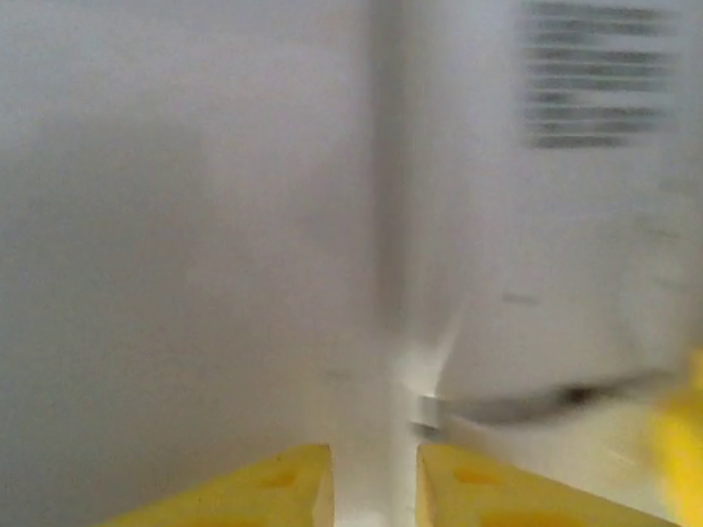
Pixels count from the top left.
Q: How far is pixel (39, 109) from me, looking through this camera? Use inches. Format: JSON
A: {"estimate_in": 3.1}
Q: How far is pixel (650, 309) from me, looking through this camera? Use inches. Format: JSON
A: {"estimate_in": 3.9}
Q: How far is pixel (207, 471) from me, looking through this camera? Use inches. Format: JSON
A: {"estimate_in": 3.6}
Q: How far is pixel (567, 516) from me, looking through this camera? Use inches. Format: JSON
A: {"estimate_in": 2.8}
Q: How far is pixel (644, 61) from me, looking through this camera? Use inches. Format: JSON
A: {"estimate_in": 3.6}
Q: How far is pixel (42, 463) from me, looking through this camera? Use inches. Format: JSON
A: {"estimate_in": 3.3}
